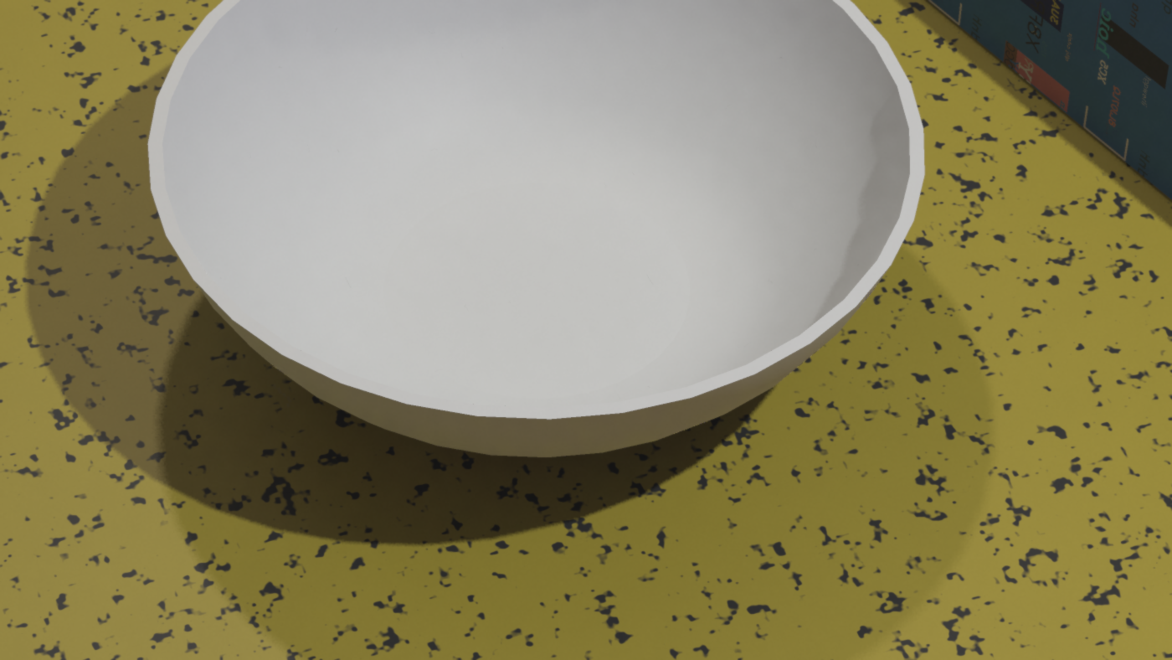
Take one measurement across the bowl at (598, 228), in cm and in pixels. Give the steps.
Real span ≈ 15.2 cm
Endpoints: (163, 228), (909, 228)
Span in the image = 909 − 163 = 746 px
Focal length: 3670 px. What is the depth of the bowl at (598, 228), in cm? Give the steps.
Distance from the camera = focal length × real span / span in the image = 3670 × 15.2 / 746 = 74.8 cm
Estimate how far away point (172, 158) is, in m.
0.77
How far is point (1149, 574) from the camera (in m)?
0.75
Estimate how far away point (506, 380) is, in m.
0.78
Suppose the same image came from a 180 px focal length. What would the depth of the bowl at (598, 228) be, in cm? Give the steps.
Distance from the camera = focal length × real span / span in the image = 180 × 15.2 / 746 = 3.7 cm
